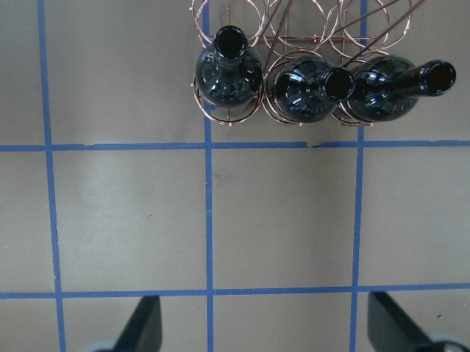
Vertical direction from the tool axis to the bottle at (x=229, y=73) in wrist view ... up
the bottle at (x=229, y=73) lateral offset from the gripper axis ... left 2 cm
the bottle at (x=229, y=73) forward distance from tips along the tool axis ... 18 cm
